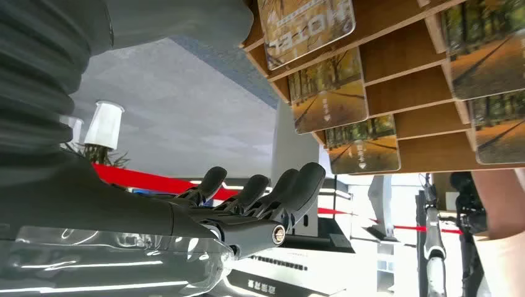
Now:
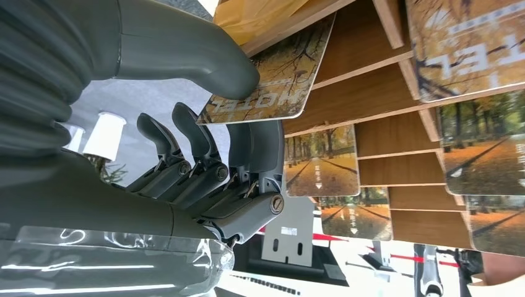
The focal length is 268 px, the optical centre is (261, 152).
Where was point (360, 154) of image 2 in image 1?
[366, 79]
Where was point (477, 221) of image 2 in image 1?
[482, 136]
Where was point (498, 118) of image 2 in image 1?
[504, 17]
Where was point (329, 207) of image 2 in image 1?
[336, 147]
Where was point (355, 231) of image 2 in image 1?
[364, 166]
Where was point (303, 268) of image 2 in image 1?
[310, 239]
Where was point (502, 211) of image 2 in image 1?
[506, 123]
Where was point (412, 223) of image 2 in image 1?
[418, 153]
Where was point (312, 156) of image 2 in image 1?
[320, 90]
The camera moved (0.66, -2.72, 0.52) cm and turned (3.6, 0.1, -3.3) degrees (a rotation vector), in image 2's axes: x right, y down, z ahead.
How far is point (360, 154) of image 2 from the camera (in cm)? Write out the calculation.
In image 1: (366, 79)
Lens distortion: small
Corrected for the turn = (366, 79) rotated by (-3.6, -0.1, 3.3) degrees = (367, 103)
Disparity in y = 103 - 154 = -51 px
Pixels from centre = 103 - 152 = -49 px
Depth = (focal length × move down - pixels from centre × move ahead) / disparity = (268 × (-2.72) - (-49) × 0.52) / (-51) = (-728.96 - (-25.48)) / (-51) = -703.48 / (-51) = 13.8 cm
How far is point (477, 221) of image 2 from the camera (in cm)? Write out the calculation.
In image 1: (482, 136)
Lens distortion: small
Corrected for the turn = (482, 136) rotated by (-3.6, -0.1, 3.3) degrees = (481, 166)
Disparity in y = 166 - 221 = -55 px
Pixels from centre = 166 - 152 = 14 px
Depth = (focal length × move down - pixels from centre × move ahead) / disparity = (268 × (-2.72) - 14 × 0.52) / (-55) = (-728.96 - 7.28) / (-55) = -736.24 / (-55) = 13.4 cm
